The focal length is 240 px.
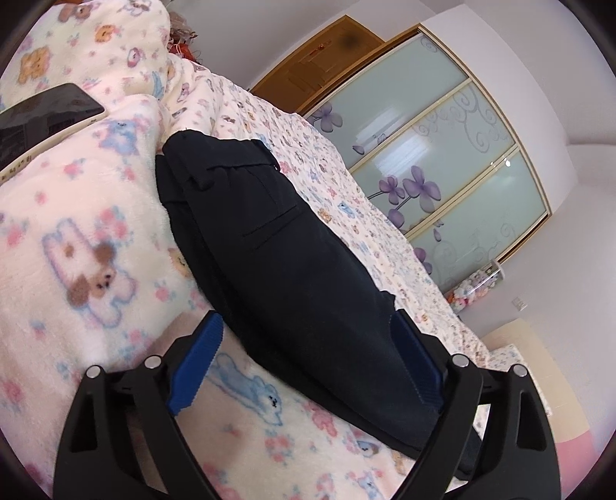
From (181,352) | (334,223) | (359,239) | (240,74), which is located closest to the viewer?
(181,352)

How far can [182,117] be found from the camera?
200mm

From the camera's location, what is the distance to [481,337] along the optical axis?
4.811 ft

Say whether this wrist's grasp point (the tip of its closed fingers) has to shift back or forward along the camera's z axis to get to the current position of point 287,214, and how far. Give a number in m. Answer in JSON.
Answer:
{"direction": "forward", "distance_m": 0.079}

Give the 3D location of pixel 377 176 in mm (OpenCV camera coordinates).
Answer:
(647, -711, 2090)

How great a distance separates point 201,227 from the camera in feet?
0.43

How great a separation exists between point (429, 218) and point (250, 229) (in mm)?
2273

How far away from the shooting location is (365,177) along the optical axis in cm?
212.3

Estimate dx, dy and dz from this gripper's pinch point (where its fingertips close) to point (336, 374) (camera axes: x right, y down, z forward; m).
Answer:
(0.017, 0.041, 0.001)

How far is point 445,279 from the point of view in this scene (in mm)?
2165

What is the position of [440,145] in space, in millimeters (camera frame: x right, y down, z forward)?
(1244, -1007, 1821)

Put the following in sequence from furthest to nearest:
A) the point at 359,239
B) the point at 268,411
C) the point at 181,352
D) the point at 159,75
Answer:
the point at 359,239, the point at 159,75, the point at 268,411, the point at 181,352

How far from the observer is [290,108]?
91.95 inches

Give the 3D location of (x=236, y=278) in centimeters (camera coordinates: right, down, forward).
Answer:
(-4.0, 1.5, 12.7)

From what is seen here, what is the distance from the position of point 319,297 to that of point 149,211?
122 millimetres

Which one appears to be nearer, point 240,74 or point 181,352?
point 181,352

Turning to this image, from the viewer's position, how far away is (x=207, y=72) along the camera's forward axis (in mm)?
275

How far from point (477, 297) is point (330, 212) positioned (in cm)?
212.8

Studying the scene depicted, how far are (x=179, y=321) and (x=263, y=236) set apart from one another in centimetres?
8.1

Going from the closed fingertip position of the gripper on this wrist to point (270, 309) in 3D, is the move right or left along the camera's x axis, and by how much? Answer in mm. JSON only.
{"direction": "left", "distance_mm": 21}

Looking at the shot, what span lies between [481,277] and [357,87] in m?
2.18

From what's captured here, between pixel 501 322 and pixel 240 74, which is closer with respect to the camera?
pixel 501 322

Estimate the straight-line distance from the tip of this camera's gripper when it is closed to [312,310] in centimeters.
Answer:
1.7

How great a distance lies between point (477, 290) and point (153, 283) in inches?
95.48

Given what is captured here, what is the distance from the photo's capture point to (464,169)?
5.954ft

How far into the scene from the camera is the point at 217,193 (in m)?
0.14
